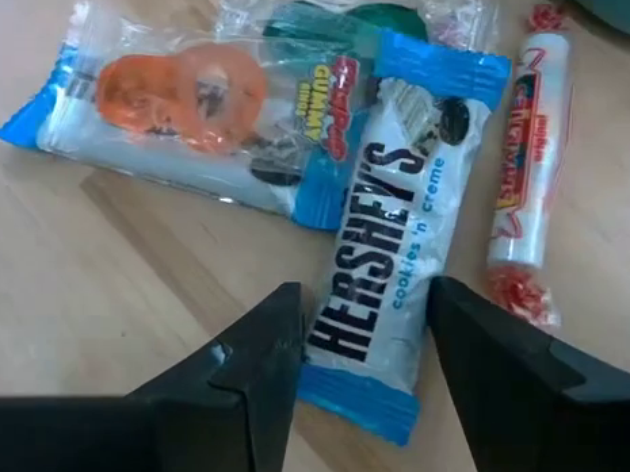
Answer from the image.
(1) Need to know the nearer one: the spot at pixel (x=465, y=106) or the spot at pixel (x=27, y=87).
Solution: The spot at pixel (x=465, y=106).
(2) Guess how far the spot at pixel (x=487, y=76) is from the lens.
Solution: 10.6 cm.
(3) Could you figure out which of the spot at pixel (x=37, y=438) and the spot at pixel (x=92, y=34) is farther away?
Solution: The spot at pixel (x=92, y=34).
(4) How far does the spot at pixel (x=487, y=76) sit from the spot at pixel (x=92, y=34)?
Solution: 11.2 cm.
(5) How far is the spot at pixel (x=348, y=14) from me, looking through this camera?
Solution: 11.9 cm.
